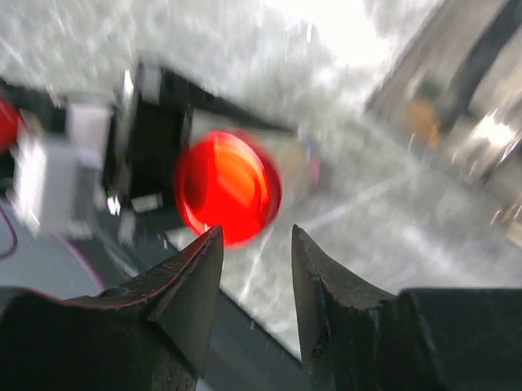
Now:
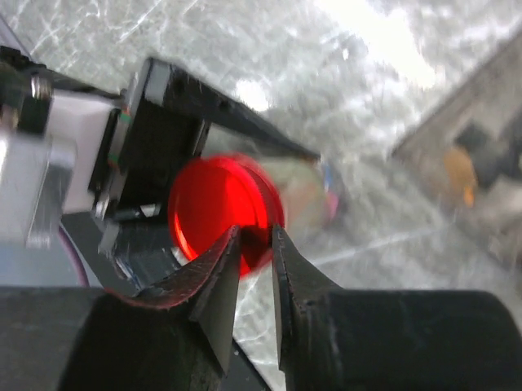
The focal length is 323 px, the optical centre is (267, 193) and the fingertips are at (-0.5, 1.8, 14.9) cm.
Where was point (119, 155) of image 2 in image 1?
[126, 152]
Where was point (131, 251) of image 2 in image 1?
[148, 235]
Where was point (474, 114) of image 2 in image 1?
[426, 71]
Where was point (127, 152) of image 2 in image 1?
[131, 149]
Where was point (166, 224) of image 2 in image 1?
[175, 206]
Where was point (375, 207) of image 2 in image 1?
[357, 165]
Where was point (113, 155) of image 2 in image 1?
[121, 154]
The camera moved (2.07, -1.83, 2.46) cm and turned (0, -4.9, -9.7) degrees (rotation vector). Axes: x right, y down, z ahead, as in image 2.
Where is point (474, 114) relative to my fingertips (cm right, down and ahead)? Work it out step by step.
In image 1: (426, 71)
Lens distortion: small
Corrected for the turn = (426, 71) rotated by (0, 4.9, 9.7) degrees = (481, 97)
Shift in y = 97 − 114 = -17 px
Pixels from centre = 97 − 193 = -96 px
Depth = (focal length × move down − pixels from centre × move ahead) ÷ shift = (323 × (-1.83) − (-96) × 2.46) ÷ (-17) = (-591.09 − (-236.16)) ÷ (-17) = -354.93 ÷ (-17) = 20.9 cm
Right of the camera ≈ 13.6 cm
Down from the camera ≈ -5.2 cm
From the fingertips = (right, down, depth) − fingertips = (13.6, -5.2, 20.9) − (-0.5, 1.8, 14.9) = (14.1, -7.0, 6.0) cm
Is that point where the fingertips would close? no
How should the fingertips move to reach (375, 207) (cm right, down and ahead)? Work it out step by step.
In image 1: (357, 165)
Lens distortion: small
Corrected for the turn = (357, 165) rotated by (0, 4.9, 9.7) degrees = (391, 183)
Shift in y = 183 − 207 = -24 px
Pixels from centre = 183 − 193 = -10 px
Depth = (focal length × move down − pixels from centre × move ahead) ÷ shift = (323 × (-1.83) − (-10) × 2.46) ÷ (-24) = (-591.09 − (-24.6)) ÷ (-24) = -566.49 ÷ (-24) = 23.6 cm
Right of the camera = (x − centre x) × depth ÷ focal length = (375 − 267) × 23.6 ÷ 323 = 7.9 cm
Down from the camera = (y − centre y) × depth ÷ focal length = (207 − 193) × 23.6 ÷ 323 = 1.0 cm
From the fingertips = (right, down, depth) − fingertips = (7.9, 1.0, 23.6) − (-0.5, 1.8, 14.9) = (8.4, -0.8, 8.7) cm
Is that point where the fingertips would close? no
